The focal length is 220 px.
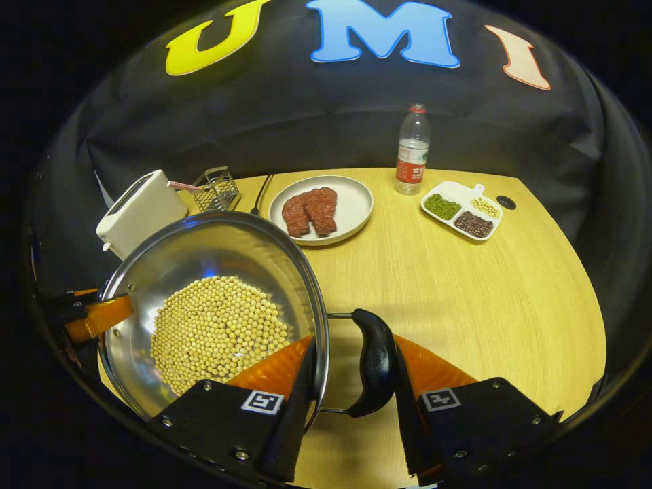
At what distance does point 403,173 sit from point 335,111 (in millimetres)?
233

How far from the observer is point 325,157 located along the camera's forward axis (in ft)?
1.76

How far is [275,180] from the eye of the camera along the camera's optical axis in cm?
56.1

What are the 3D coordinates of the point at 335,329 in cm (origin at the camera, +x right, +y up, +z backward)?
(1.1, -12.9, -27.4)

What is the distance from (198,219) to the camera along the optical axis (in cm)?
22.0

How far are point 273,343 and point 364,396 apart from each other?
0.378 ft

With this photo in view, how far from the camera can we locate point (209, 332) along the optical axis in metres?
0.20

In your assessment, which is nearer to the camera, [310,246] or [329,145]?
[310,246]

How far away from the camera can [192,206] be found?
51.6 cm

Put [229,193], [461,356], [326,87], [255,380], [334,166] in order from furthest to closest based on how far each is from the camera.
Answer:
[334,166], [229,193], [326,87], [461,356], [255,380]

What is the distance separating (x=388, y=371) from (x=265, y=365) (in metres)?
0.07

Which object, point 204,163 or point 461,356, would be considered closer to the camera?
point 461,356

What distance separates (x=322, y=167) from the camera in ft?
1.85

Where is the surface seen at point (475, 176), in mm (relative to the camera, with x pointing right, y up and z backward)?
(411, 220, -477)

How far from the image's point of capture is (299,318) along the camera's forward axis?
187mm

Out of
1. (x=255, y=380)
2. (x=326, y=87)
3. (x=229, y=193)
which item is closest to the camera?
(x=255, y=380)

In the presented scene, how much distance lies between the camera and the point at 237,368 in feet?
0.56

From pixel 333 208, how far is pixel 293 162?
0.24 m

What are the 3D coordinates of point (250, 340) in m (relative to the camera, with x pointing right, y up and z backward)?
(-0.079, -0.108, -0.191)

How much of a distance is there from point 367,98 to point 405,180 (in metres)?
0.24

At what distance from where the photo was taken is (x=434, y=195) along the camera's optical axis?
0.42 meters

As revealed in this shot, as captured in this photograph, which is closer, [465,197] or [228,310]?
[228,310]

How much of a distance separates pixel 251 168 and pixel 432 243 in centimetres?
52.2
